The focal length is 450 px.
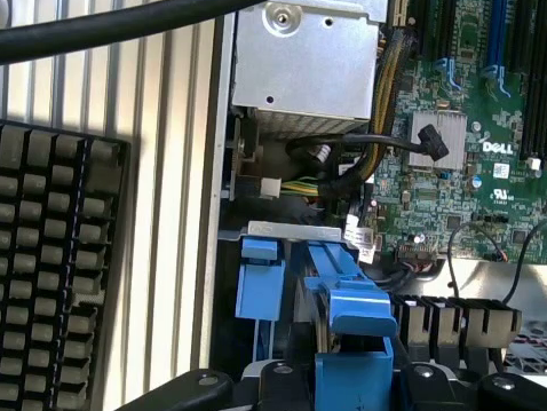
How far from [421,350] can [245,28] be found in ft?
0.71

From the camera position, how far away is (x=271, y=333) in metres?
0.24

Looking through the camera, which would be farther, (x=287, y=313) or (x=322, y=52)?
(x=287, y=313)

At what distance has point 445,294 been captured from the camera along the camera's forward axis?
0.36 m

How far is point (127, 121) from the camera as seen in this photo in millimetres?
355

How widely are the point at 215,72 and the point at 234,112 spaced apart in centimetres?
2.0

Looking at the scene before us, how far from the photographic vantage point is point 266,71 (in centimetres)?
19.4

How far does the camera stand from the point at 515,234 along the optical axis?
0.35m

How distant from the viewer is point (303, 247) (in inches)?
8.45

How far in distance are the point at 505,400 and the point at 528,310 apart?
0.32 metres

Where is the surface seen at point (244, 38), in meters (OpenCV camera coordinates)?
(-0.012, -0.071, 0.192)

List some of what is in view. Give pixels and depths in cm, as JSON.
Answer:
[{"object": "dark keyboard", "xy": [23, 265], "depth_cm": 32.8}, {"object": "disk", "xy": [353, 326], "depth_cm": 11.3}]

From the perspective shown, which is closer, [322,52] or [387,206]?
[322,52]

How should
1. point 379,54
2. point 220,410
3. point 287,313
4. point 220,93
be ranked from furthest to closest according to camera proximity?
point 379,54
point 287,313
point 220,93
point 220,410

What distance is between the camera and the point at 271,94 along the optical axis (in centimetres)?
19.4

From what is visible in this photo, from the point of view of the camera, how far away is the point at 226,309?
0.23m

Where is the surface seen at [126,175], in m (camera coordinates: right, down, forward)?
(-0.110, -0.022, 0.349)

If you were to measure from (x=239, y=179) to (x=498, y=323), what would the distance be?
0.636 ft
